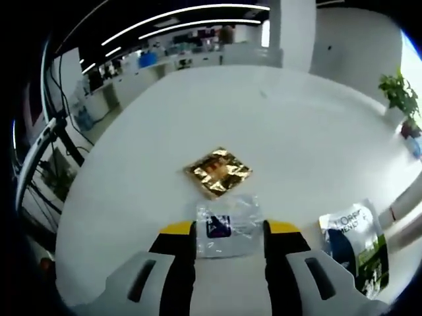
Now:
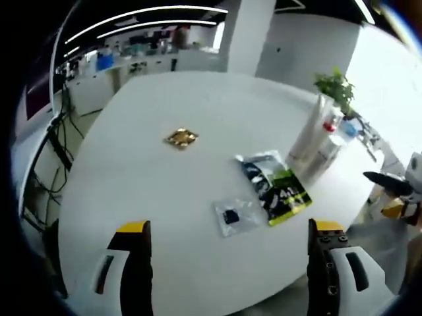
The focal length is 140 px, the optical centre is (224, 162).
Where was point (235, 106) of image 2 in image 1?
[304, 112]
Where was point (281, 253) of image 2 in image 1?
out of view
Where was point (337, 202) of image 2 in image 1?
out of view
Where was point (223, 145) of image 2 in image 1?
[294, 193]
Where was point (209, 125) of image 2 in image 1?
[269, 144]
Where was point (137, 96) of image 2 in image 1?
[168, 93]
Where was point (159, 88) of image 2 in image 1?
[199, 83]
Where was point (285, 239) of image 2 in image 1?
out of view
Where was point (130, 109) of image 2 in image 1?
[153, 111]
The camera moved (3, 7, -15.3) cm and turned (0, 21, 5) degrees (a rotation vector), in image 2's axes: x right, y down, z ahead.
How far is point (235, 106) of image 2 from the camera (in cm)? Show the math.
Match in image 1: (304, 112)
Lens distortion: too large to triangulate
Estimated depth ≈ 48.4 cm
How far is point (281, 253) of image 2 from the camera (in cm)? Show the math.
Match in image 1: out of view, so can't triangulate
Estimated depth ≈ 17.5 cm
